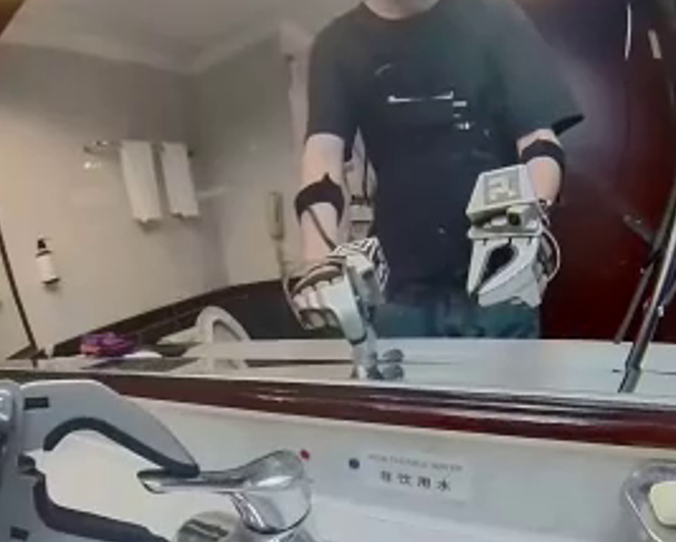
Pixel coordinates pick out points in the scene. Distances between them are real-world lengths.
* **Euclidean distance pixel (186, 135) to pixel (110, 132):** 0.433 meters
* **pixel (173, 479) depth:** 0.190 meters
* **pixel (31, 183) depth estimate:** 1.217 meters
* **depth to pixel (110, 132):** 1.547 meters
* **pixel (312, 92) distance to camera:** 0.889 meters
